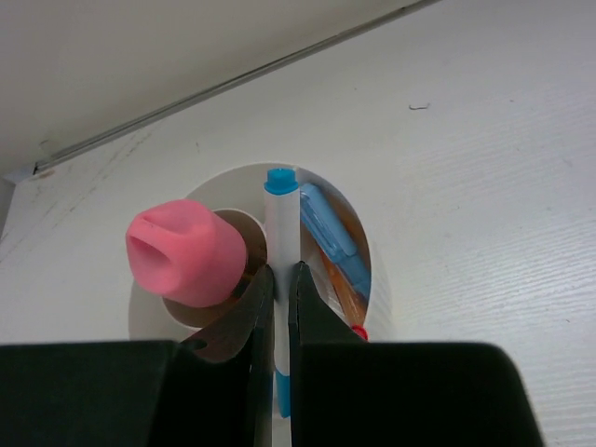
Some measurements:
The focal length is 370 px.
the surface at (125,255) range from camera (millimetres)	368
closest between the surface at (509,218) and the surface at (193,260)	surface at (193,260)
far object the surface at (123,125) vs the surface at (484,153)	surface at (123,125)
